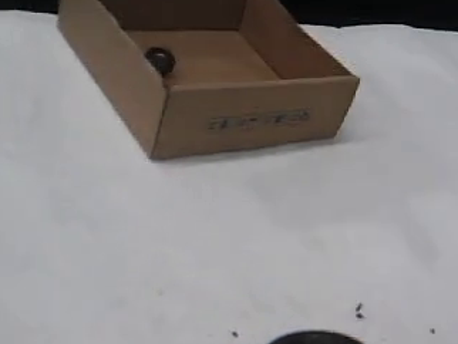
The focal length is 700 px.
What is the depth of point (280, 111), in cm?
44.6
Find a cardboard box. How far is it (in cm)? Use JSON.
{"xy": [235, 104], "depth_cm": 41.9}
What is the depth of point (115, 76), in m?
0.433
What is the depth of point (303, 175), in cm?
46.2
